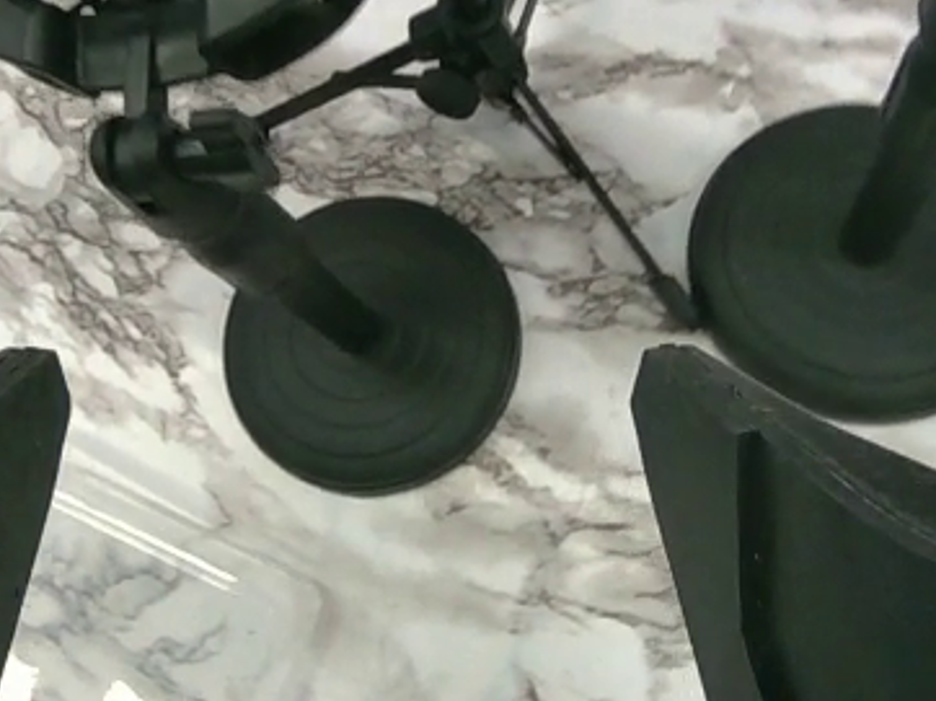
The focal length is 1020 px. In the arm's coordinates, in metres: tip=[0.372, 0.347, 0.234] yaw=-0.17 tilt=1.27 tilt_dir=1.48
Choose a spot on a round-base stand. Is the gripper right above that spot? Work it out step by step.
Round-base stand: pixel (885, 342)
Spot straight below the gripper: (531, 531)
Gap right in the image ~ 0.117 m
Gap up in the image ~ 0.052 m
Image right, in the arm's axes = (cos(yaw), sin(yaw)) = (cos(-0.17), sin(-0.17)) = (0.986, -0.169)
Image up, in the arm's axes = (-sin(yaw), cos(yaw)) = (0.169, 0.986)
Move = gap right * image right + gap up * image up = 0.117 * (0.986, -0.169) + 0.052 * (0.169, 0.986) = (0.124, 0.031) m
New position = tip + move = (0.372, 0.347) + (0.124, 0.031) = (0.496, 0.378) m
Distance to move = sqrt(0.124**2 + 0.031**2) = 0.128 m
Lined up (within 0.02 m)? 0.128 >= 0.02, so no
